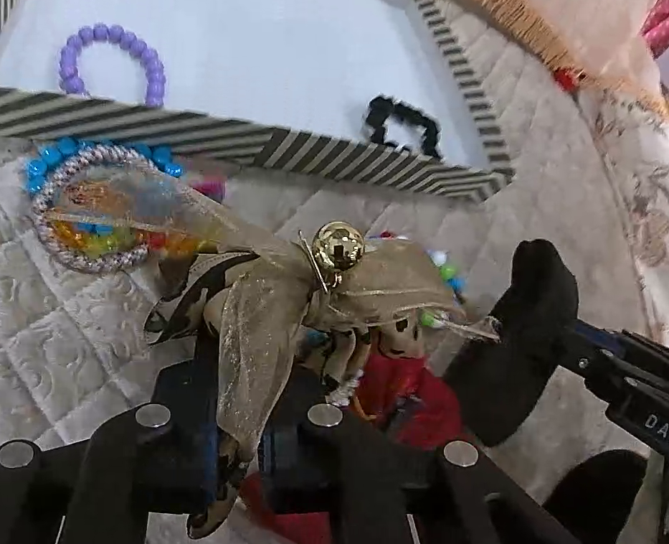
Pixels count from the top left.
Q1. From the camera's viewpoint, is the point at [50, 460] closer in than the point at [439, 217]?
A: No B: Yes
A1. B

Q2. Camera distance of the point at [451, 116]?
A: 71 mm B: 333 mm C: 119 mm D: 199 mm
A2. B

Q3. dist the point at [363, 74] to the point at [203, 6]?
A: 177 mm B: 122 mm C: 371 mm D: 256 mm
A3. B

Q4. Is the point at [168, 478] at less than 50 mm from the camera?
A: Yes B: No
A4. B

